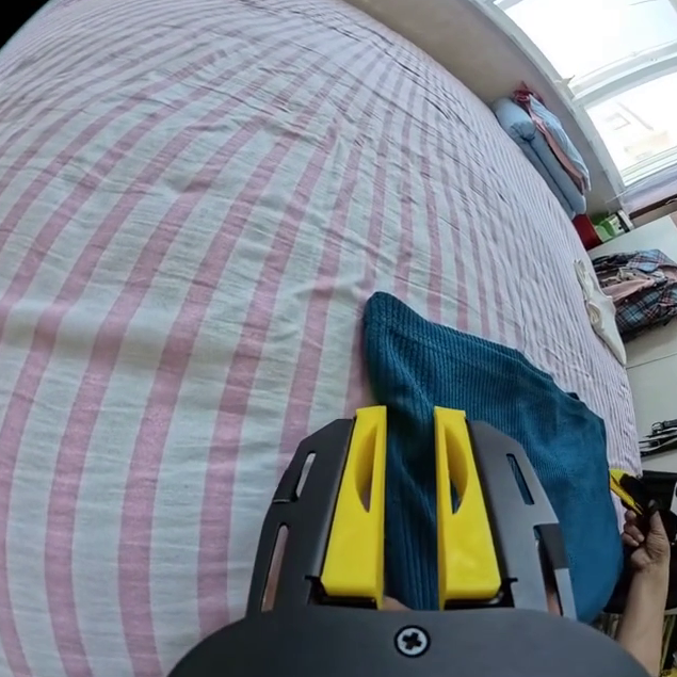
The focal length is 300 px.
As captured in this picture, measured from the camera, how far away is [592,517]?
15.16 inches

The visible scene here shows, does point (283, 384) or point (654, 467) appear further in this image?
point (654, 467)

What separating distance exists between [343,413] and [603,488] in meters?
0.722

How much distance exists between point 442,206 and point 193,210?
424 millimetres

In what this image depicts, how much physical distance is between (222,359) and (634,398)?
2745 millimetres

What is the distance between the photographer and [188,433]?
0.615 feet

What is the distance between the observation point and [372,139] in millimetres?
500

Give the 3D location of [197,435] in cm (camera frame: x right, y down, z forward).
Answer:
(-9.9, 6.1, 19.0)

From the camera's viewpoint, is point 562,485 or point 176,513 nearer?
point 176,513

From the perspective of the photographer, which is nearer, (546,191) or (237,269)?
(237,269)

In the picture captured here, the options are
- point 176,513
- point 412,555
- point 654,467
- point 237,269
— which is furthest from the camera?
point 654,467

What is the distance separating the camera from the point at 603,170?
1861 mm

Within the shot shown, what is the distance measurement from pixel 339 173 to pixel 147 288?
0.295m

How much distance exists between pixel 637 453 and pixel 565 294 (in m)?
0.869

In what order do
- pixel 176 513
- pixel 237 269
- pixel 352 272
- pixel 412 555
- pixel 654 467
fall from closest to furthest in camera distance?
pixel 176 513
pixel 412 555
pixel 237 269
pixel 352 272
pixel 654 467

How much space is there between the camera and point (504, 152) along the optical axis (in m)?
1.131

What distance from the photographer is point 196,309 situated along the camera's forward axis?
0.225 m

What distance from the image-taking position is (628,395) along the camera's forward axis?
0.991 meters

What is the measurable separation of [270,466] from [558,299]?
0.926m

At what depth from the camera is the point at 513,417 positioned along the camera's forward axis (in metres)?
0.358

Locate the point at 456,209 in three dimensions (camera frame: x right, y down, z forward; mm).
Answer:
(215, -260, 536)

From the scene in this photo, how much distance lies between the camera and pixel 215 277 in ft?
0.798

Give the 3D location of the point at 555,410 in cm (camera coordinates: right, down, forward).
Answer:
(38.0, 11.3, 42.3)
